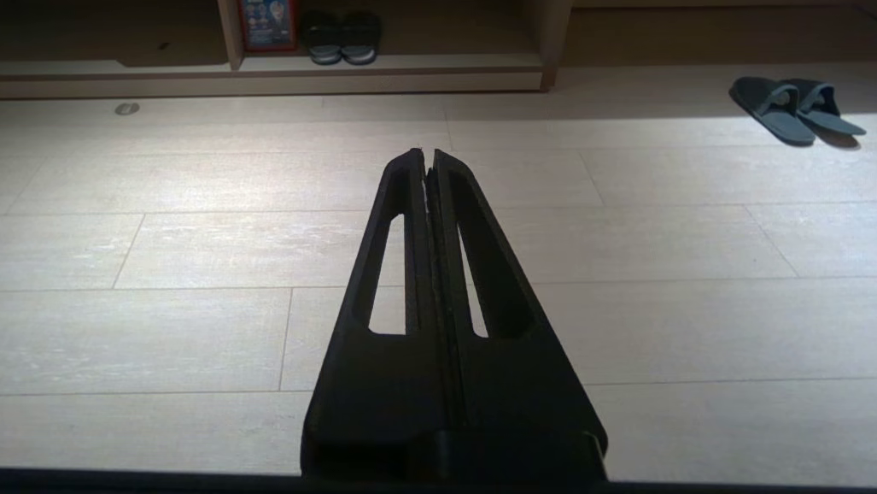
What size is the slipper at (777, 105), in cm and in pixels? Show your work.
Physical size ≈ 22.8 cm
Edge pixels: (745, 77), (815, 137)
Apparent size = √((815 - 745)² + (137 - 77)²) = 92 px
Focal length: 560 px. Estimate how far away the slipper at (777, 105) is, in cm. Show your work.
Depth = focal length · physical size / apparent size = 560 · 22.8 / 92 = 138.8 cm
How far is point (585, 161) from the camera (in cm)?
123.2
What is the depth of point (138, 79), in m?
1.42
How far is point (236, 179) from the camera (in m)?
1.19
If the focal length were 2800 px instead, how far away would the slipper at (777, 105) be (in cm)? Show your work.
Depth = focal length · physical size / apparent size = 2800 · 22.8 / 92 = 693.9 cm
